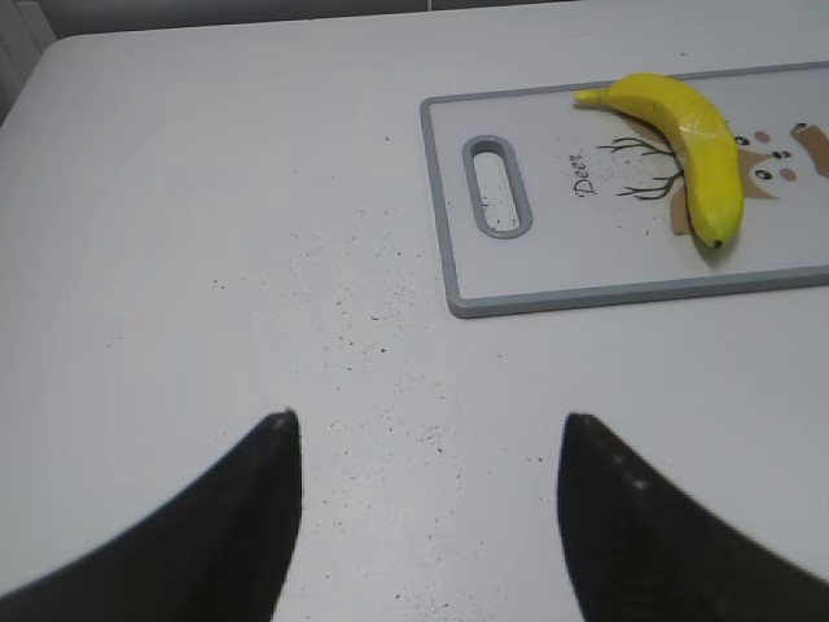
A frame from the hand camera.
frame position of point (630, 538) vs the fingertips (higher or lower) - lower
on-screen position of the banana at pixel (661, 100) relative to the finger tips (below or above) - above
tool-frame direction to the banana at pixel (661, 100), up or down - up
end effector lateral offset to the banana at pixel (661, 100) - right: 0.176 metres
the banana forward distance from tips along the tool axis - 0.395 metres
